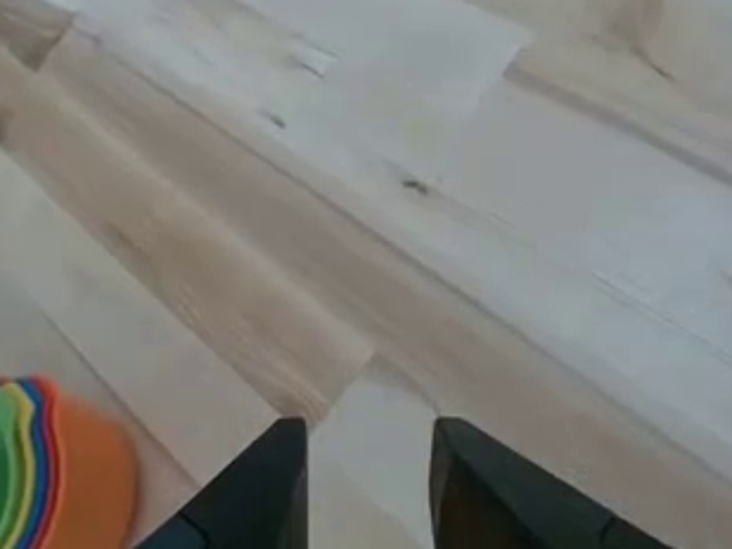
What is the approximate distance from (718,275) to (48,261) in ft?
0.96

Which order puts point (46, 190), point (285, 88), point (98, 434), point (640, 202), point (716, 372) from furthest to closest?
point (46, 190) → point (285, 88) → point (98, 434) → point (640, 202) → point (716, 372)

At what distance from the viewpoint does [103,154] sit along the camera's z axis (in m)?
0.38

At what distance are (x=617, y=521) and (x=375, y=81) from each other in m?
0.27

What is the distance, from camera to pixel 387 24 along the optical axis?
334 millimetres

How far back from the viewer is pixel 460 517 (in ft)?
0.29

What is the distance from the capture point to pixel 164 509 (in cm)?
30.4

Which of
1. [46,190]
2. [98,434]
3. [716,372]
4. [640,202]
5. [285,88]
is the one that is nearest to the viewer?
[716,372]

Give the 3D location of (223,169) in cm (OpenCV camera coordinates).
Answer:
(-6.4, -4.7, 34.5)

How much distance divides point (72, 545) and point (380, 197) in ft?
0.58

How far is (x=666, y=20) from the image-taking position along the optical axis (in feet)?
0.94

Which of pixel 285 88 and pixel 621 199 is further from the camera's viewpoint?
pixel 285 88

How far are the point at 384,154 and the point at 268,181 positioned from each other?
0.175ft

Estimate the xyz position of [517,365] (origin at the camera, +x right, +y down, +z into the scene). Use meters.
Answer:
(0.051, 0.032, 0.269)

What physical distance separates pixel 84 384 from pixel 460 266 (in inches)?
7.04

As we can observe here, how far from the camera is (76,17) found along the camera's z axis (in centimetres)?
41.7

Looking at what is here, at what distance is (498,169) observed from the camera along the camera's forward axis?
29.5 centimetres

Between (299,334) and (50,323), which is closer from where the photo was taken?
(299,334)

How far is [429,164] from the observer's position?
30.6 centimetres

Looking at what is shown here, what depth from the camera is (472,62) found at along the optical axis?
31.3 centimetres

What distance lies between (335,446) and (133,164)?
0.18 meters

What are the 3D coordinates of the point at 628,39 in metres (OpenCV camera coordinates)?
(0.094, -0.084, 0.291)
